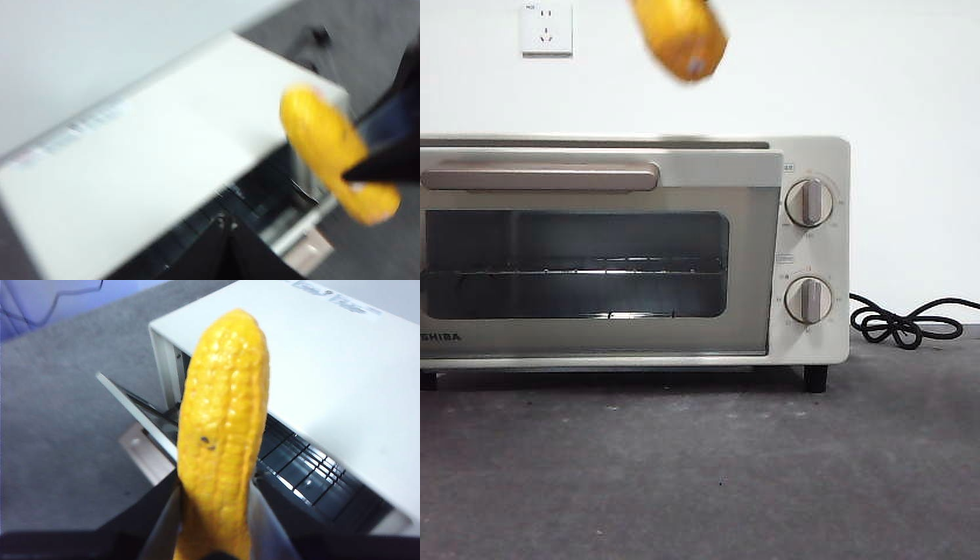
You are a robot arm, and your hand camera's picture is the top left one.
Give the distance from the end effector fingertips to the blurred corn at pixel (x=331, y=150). Looks like 181 mm.
